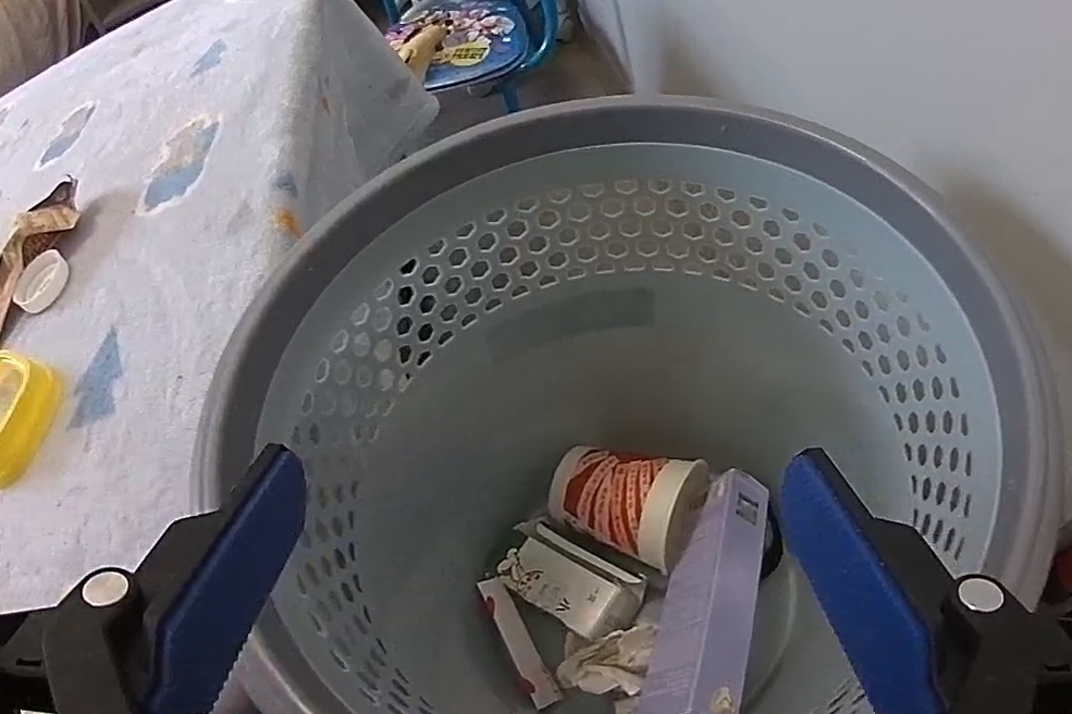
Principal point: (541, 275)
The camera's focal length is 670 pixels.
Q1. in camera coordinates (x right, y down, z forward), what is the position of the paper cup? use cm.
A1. (5.0, 12.6, 34.7)

